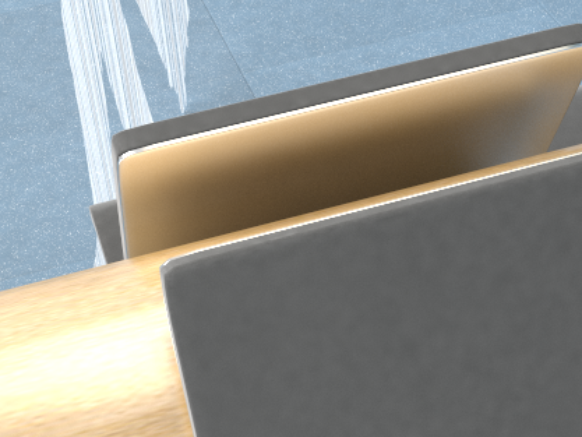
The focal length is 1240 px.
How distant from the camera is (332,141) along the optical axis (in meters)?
1.24

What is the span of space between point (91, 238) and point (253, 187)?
1.20 m

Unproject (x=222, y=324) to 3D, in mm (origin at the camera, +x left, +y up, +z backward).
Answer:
(57, -89, -1030)

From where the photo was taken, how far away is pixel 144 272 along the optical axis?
116 cm

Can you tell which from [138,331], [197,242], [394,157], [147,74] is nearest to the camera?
[138,331]

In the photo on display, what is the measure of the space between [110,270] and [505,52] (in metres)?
0.44

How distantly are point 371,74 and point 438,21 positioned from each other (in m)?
1.79

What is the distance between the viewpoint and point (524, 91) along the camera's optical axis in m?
1.28

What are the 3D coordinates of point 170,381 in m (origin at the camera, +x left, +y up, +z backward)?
(0.11, -0.15, -1.11)

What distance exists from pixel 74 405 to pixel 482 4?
83.2 inches

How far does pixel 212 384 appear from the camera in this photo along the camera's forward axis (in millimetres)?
1042

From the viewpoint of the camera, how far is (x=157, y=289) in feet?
3.75

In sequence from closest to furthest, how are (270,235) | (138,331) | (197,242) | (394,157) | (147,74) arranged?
(270,235) < (138,331) < (197,242) < (394,157) < (147,74)

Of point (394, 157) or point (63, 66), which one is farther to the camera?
point (63, 66)

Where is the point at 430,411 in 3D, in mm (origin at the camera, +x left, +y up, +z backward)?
(-125, -173, -1107)

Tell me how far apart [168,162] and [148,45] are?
1808 millimetres

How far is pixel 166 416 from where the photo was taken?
1.11 m

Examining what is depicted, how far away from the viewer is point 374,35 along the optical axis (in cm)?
291

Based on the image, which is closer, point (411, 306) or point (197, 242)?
point (411, 306)

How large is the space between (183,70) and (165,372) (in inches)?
65.2

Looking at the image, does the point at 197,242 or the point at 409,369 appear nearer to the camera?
the point at 409,369

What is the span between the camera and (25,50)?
2.95m

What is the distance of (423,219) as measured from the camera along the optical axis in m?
1.05
